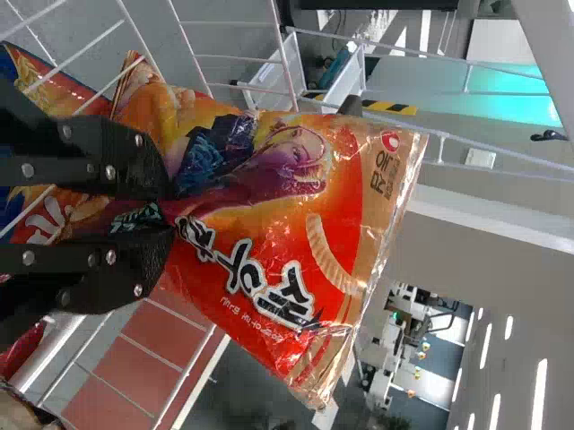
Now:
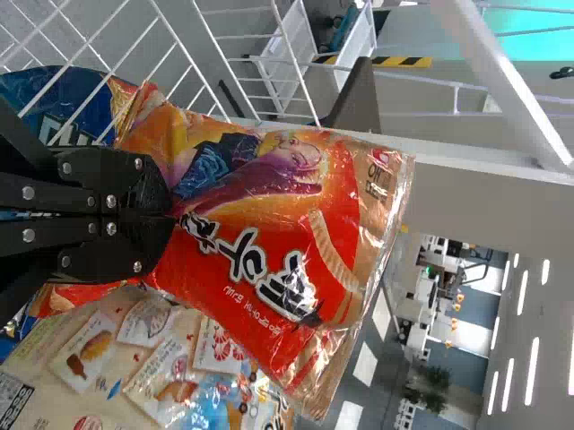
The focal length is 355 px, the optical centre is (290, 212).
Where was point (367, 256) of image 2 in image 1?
moved
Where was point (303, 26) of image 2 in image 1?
[295, 61]
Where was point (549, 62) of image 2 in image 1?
[529, 124]
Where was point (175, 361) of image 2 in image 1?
out of view
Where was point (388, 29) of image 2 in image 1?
[378, 74]
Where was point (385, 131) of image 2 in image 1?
hidden
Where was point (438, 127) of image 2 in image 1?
[421, 175]
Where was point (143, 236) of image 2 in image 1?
moved
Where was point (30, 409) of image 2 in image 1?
out of view
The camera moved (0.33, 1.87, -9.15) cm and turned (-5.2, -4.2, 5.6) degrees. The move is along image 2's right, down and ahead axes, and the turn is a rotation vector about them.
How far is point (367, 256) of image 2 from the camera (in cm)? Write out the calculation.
In image 1: it moved, so can't triangulate
Depth by eye ≈ 13.1 cm
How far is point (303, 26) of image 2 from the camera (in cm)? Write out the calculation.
In image 1: (295, 61)
Lens distortion: small
With the camera's turn undone = (295, 61) rotated by (5.2, 4.2, -5.6) degrees = (305, 20)
Disparity in y = 20 - 26 = -6 px, too small to triangulate
Depth by eye ≈ 205.1 cm
